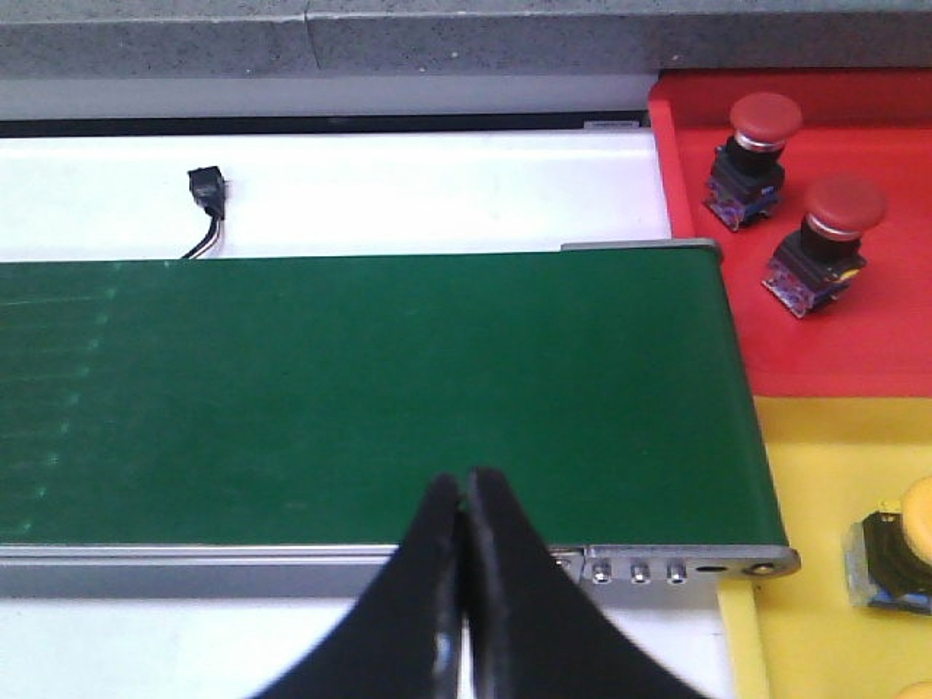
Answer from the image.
Were the red-capped button at (768, 117) moved across to the gripper's other side, would it appear right of the gripper in the image?
[a] yes
[b] no
[b] no

For a person standing where the camera is and facing the same way, which hand, left or right, is farther from the red tray at (865, 345)?
[a] right
[b] left
[b] left

